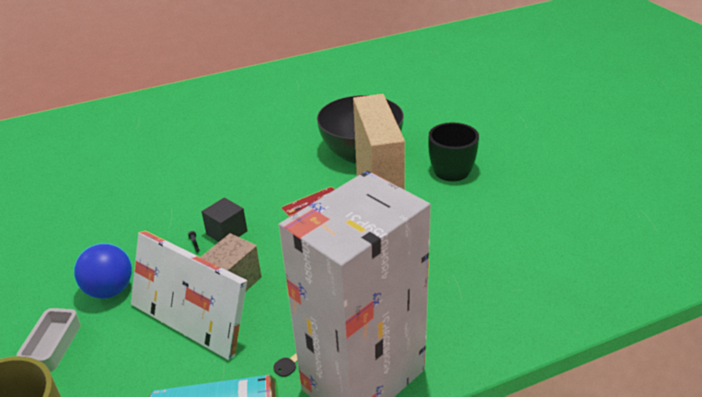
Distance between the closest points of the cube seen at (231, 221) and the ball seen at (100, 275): 4 inches
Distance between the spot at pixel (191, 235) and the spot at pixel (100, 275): 6 inches
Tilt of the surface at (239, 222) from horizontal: 90°
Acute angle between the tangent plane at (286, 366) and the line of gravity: 90°
